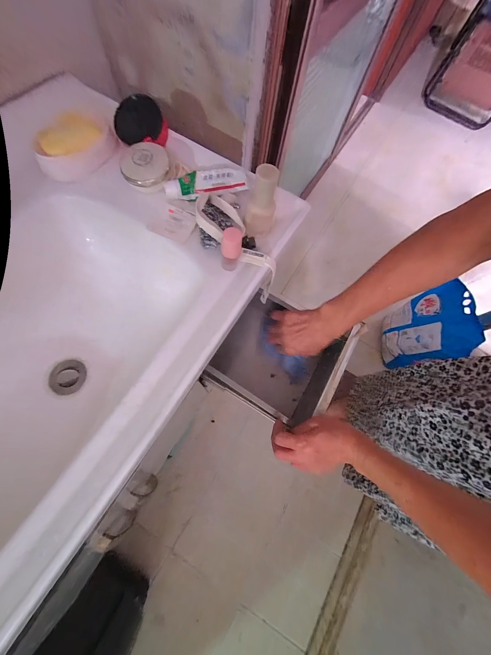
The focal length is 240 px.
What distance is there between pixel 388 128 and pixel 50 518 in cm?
208.7

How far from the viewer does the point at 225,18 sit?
0.302 metres

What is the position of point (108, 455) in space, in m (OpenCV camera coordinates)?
(-0.143, 0.134, 0.257)

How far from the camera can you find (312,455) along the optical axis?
0.357m

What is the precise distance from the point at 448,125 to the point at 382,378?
1.753 metres

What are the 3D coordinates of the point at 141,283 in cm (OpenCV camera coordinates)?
(-18.2, -7.7, 43.0)

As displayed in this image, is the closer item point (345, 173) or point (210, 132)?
point (210, 132)

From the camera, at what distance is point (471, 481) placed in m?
0.377

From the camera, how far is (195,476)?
36.93 inches

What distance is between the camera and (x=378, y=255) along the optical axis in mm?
1157

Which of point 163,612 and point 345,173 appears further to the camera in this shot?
point 345,173

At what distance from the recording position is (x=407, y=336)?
95.8 cm

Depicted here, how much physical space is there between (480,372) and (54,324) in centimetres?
75.2

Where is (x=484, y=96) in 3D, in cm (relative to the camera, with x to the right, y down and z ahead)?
(129.9, -126.0, 133.3)

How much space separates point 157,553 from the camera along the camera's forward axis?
876mm

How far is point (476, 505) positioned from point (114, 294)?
0.560m

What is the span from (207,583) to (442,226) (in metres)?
1.221

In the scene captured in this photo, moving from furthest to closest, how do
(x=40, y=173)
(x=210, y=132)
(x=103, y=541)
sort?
1. (x=210, y=132)
2. (x=103, y=541)
3. (x=40, y=173)

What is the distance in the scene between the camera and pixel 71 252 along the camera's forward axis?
39.0 cm

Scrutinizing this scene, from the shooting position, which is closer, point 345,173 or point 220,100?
point 220,100

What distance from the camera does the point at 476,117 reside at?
4.834ft

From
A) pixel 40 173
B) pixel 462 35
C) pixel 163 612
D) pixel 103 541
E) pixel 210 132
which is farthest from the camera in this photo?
pixel 462 35

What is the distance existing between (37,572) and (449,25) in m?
2.818
